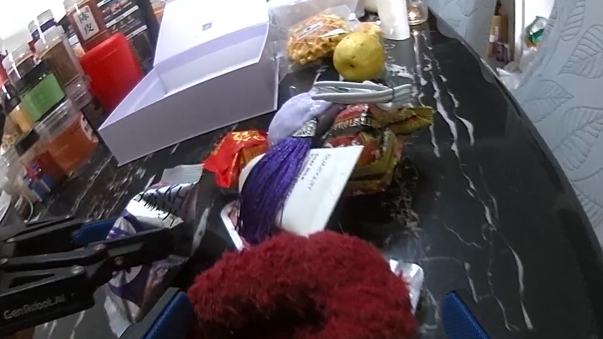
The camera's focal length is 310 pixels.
Query: How long is the dark purple tassel from one end to the other? Use a full sentence.
Result: Measured end to end, the dark purple tassel is approximately 6.8 centimetres.
Query: The lilac box is how far from the camera? Use a full sentence.
Result: The lilac box sits 43.4 centimetres from the camera.
